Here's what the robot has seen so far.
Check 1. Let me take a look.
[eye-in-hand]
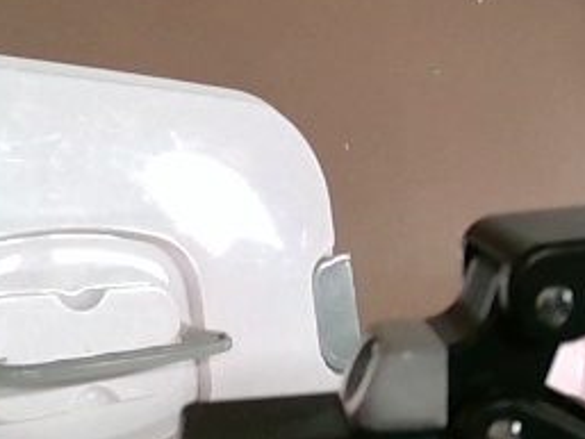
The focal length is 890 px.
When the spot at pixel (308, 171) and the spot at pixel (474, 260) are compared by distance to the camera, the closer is the spot at pixel (474, 260).
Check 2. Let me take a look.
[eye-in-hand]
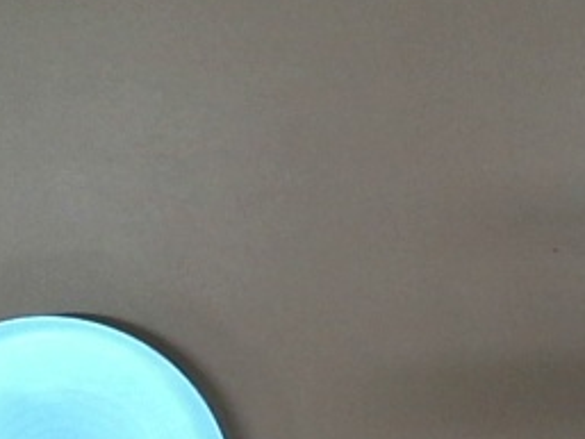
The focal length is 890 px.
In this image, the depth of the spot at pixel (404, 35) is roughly 44.6 centimeters.
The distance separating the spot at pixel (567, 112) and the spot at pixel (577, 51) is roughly 3.0 centimeters.
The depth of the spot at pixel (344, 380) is 45.3 centimeters.
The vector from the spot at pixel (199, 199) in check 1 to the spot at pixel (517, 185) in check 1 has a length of 55.9 centimeters.
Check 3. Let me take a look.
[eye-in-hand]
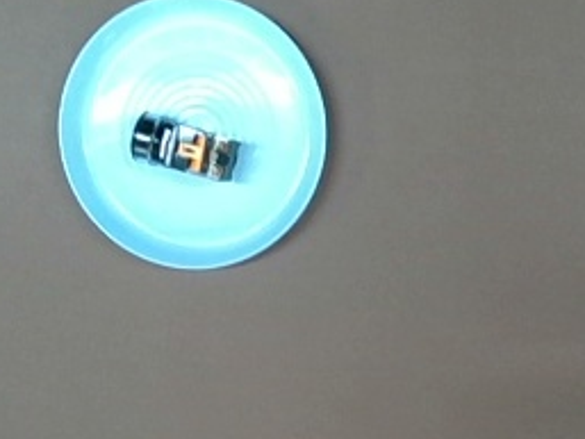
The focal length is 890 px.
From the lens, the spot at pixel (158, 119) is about 60.9 centimeters away.
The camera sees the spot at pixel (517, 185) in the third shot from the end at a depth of 90.4 centimeters.
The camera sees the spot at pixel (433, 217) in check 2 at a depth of 44.7 centimeters.
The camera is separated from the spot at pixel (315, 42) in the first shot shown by 71.8 centimeters.
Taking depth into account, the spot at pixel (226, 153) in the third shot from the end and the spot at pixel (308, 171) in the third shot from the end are 5.4 centimeters apart.
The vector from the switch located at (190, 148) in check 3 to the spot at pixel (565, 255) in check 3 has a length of 26.5 centimeters.
